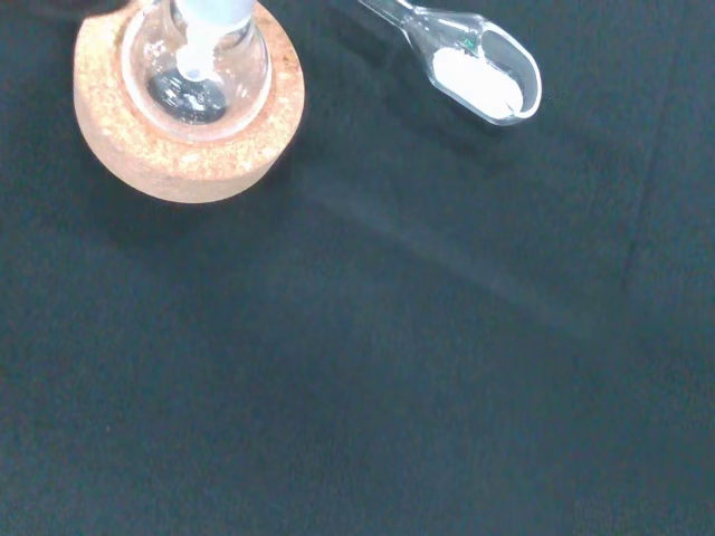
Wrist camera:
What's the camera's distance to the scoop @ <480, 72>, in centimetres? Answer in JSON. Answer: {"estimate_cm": 31.4}
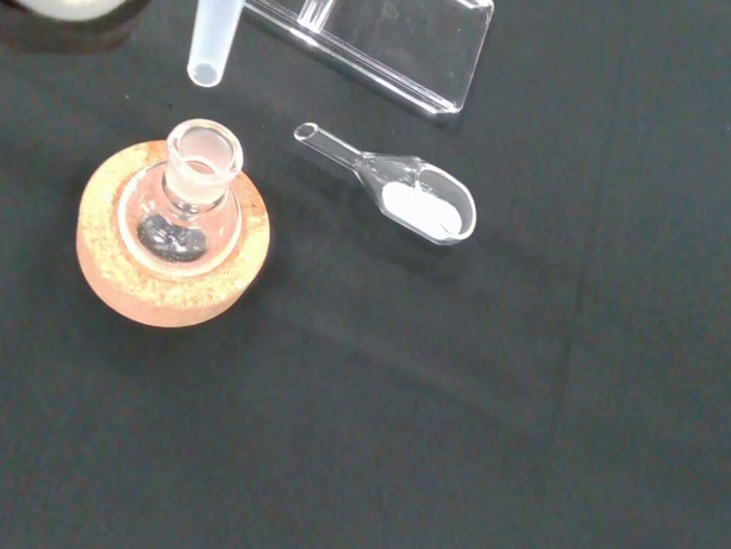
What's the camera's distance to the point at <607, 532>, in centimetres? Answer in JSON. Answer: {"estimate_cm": 38.0}
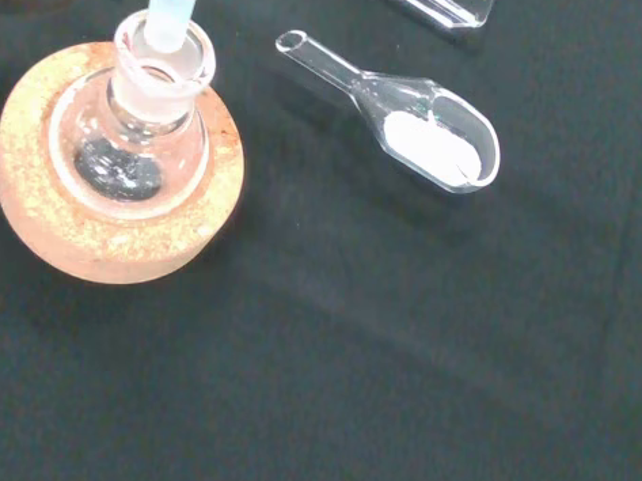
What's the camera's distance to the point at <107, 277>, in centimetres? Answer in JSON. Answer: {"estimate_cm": 28.4}
